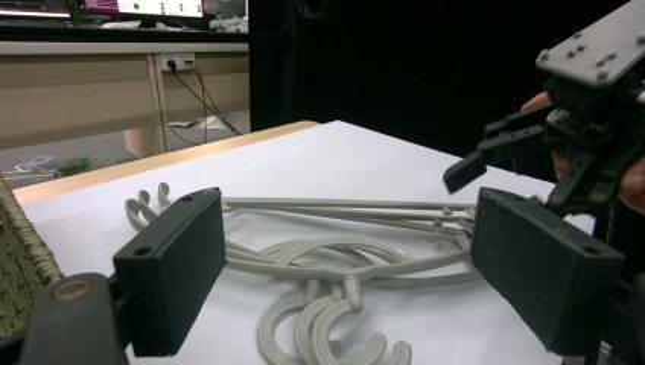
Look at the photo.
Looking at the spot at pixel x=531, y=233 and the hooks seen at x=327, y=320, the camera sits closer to the spot at pixel x=531, y=233.
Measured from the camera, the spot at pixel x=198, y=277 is 82 mm away.
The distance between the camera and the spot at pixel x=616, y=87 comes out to 210 mm.
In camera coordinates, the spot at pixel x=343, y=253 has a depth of 325 mm.
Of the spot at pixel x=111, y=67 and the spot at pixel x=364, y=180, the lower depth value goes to the spot at pixel x=364, y=180.
